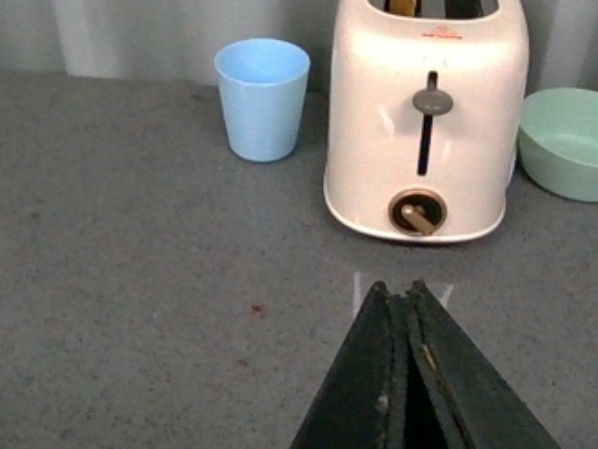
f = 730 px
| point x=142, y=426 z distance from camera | 41.8 centimetres |
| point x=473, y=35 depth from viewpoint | 44.1 centimetres |
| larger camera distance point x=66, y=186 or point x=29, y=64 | Point x=29, y=64 |
